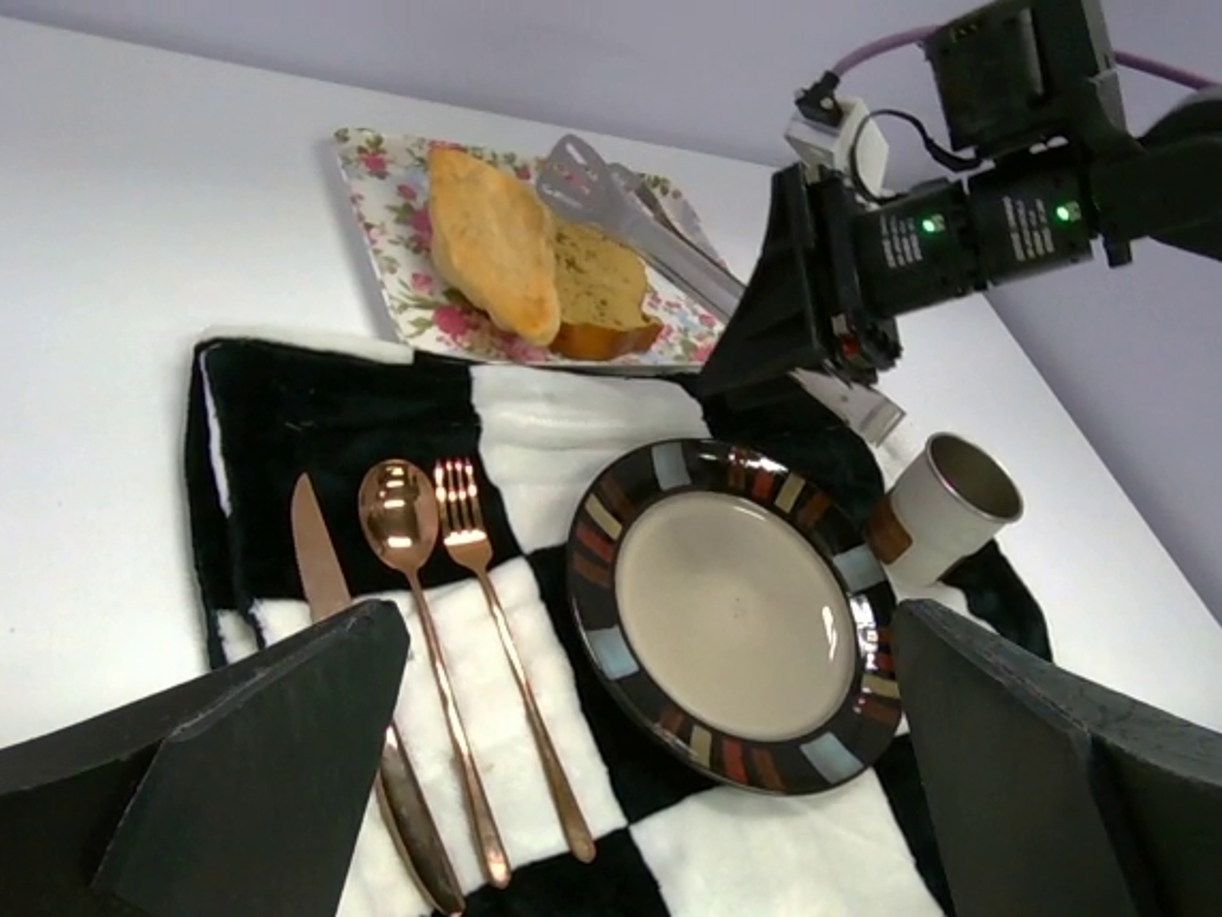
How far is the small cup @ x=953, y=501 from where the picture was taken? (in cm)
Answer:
Its depth is about 52.1 cm.
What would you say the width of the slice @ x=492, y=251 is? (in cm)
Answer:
Approximately 7.6 cm.
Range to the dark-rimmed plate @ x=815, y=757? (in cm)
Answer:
Estimated at 44.5 cm.
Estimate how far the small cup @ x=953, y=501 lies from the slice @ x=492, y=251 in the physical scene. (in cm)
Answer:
Estimated: 32.5 cm.
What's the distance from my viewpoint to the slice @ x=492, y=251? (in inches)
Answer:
Close to 20.2 in.
